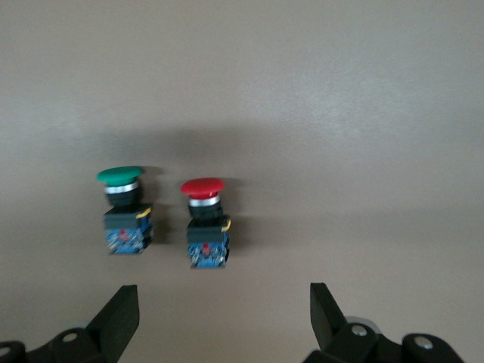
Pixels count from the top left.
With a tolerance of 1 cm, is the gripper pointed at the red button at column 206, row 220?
no
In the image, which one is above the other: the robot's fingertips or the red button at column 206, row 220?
the red button at column 206, row 220
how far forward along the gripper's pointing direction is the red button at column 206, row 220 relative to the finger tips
around 10.3 cm
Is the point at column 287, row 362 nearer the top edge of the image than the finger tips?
no
